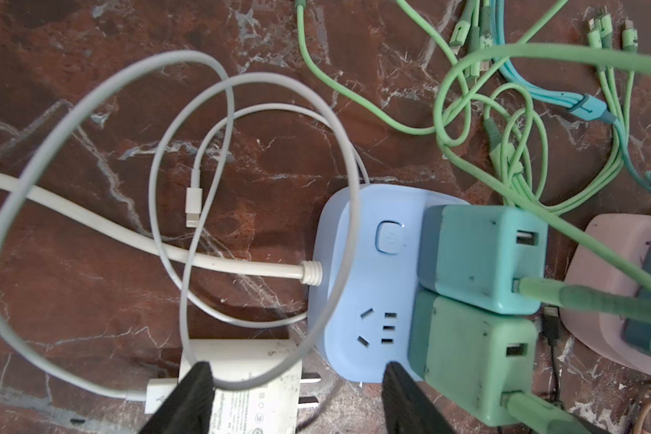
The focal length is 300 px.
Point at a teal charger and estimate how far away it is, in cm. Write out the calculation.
Position in the image: (477, 258)
Endpoints: (476, 306), (488, 205)
Size in the image = √((488 - 476)² + (306 - 205)²) = 102 px
Real size ≈ 4.1 cm
Distance = focal length · real size / size in the image = 300 · 4.1 / 102 = 12.1 cm
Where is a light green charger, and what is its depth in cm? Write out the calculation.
Position in the image: (472, 360)
Endpoints: (457, 404), (483, 311)
Size in the image = √((483 - 457)² + (404 - 311)²) = 97 px
Real size ≈ 4.1 cm
Distance = focal length · real size / size in the image = 300 · 4.1 / 97 = 12.7 cm
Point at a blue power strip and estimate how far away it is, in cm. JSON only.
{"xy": [364, 296], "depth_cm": 15.2}
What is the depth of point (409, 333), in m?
0.160
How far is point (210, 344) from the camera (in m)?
0.153
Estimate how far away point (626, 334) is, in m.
0.199
